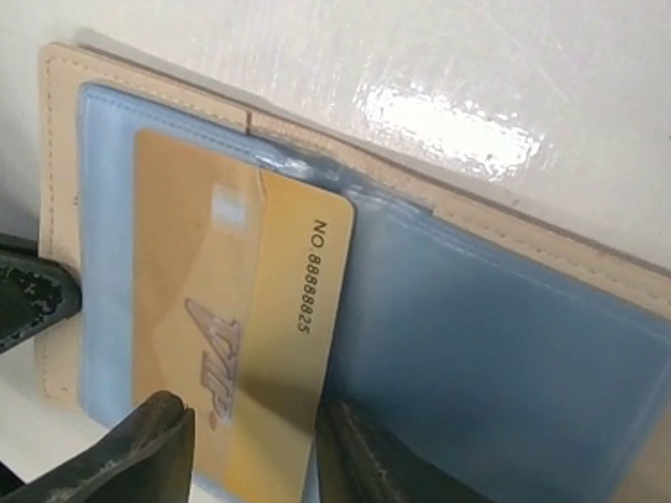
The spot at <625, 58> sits eleven centimetres from the camera.
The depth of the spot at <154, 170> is fifteen centimetres.
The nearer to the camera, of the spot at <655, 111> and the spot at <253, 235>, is the spot at <655, 111>.
